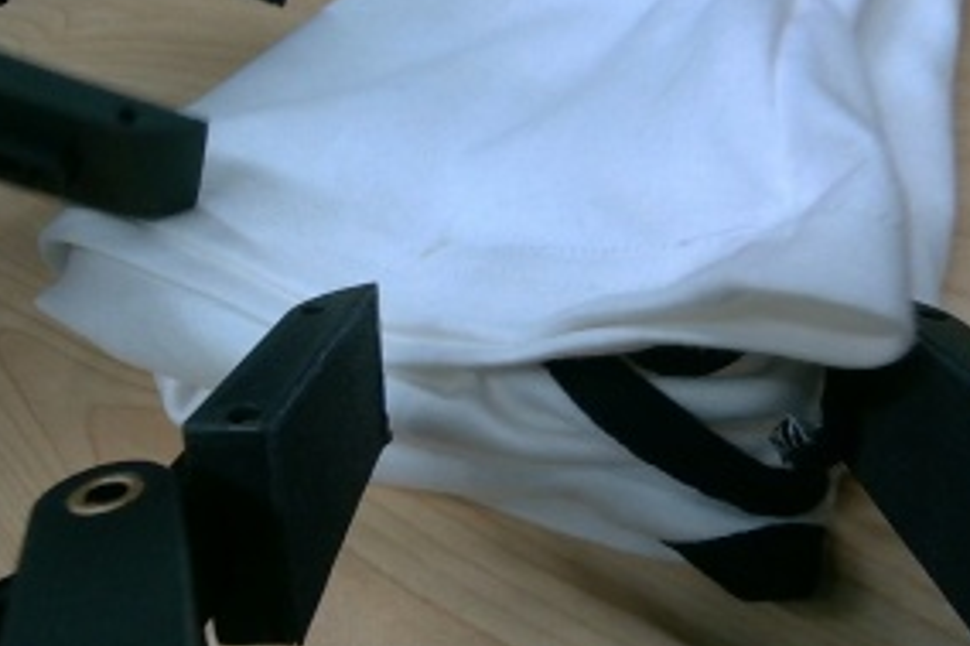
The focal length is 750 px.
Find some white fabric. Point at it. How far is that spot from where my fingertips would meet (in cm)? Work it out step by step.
Where the fingertips would meet: at (600, 329), depth ≈ 11.2 cm
White fabric: at (596, 135), depth ≈ 12.4 cm
Ahead = object depth − fingertip depth = 12.4 − 11.2 = 1.2 cm
Right of the fingertips ≈ 0.0 cm
Down from the fingertips ≈ -3.2 cm
Total distance = √(ahead² + right² + down²) = √(1.2² + 0.0² + (-3.2)²) = 3.4 cm
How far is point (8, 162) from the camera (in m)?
0.117
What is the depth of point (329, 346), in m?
0.078
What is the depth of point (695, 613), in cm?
11.0
